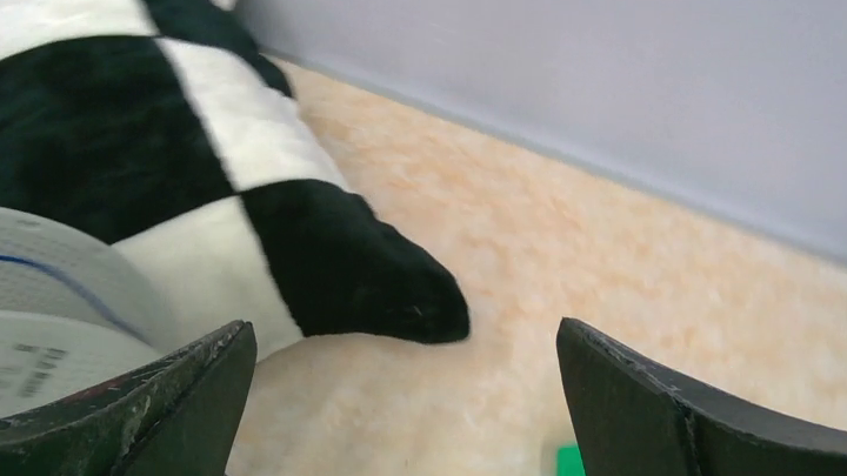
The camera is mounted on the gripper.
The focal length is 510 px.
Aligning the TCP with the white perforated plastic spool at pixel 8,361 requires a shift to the left.
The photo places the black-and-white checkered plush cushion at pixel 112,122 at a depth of 30.7 cm.
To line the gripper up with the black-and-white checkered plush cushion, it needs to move 18.3 cm left.
